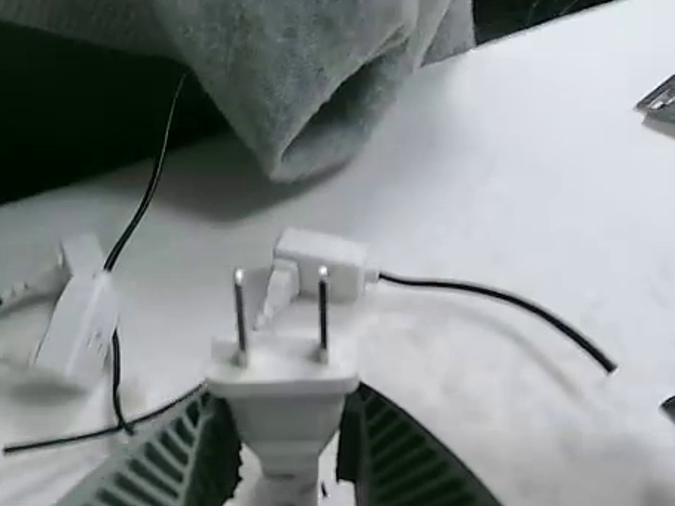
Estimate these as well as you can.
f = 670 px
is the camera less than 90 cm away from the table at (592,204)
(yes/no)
Yes
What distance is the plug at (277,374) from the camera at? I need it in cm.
Approximately 11.6 cm
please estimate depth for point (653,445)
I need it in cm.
Approximately 27.8 cm
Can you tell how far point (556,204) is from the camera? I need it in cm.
Approximately 38.2 cm
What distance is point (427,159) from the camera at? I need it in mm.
Approximately 414 mm
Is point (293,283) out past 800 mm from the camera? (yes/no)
No
